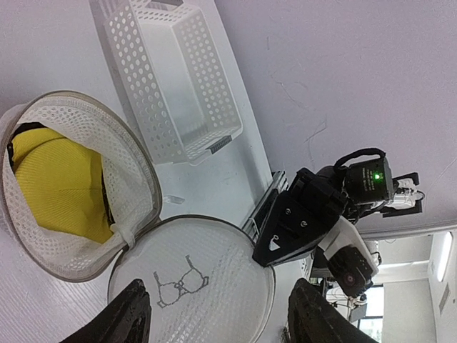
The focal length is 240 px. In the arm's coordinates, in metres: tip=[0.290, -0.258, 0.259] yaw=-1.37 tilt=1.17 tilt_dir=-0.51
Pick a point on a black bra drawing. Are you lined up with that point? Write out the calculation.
Black bra drawing: pixel (193, 281)
Going straight down, the gripper lands at: (72, 260)
Offset right in the picture ≈ 0.081 m
Offset up in the picture ≈ -0.011 m
Picture right, in the arm's axes = (cos(yaw), sin(yaw)) = (cos(-1.37), sin(-1.37)) = (0.199, -0.980)
Picture up, in the arm's axes = (-sin(yaw), cos(yaw)) = (0.980, 0.199)
Move = offset right · picture right + offset up · picture up = 0.081 · (0.199, -0.980) + (-0.011) · (0.980, 0.199) = (0.005, -0.082) m
New position = tip + move = (0.290, -0.258) + (0.005, -0.082) = (0.295, -0.340) m
Length of the move = √(0.005² + (-0.082)²) = 0.082 m
Lined up (within 0.02 m)? 0.082 ≥ 0.02, so no
